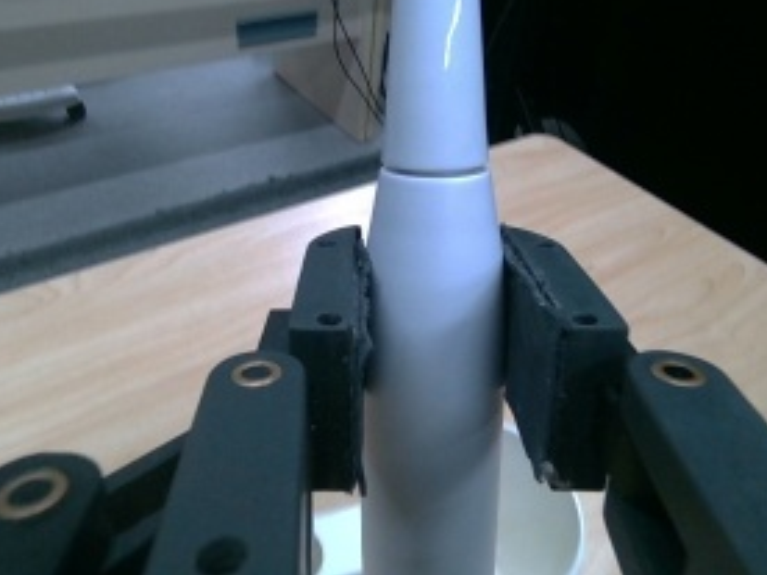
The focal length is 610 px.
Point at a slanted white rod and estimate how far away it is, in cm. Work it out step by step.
Pixel: (434, 243)
Edge pixels: (368, 244), (498, 244)
Apparent span = 498 - 368 = 130 px
Physical span: about 2.0 cm
Distance = focal length * physical span / apparent span = 610 * 2.0 / 130 = 9.4 cm
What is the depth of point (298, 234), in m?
0.488
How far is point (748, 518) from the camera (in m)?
0.050
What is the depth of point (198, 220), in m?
1.485
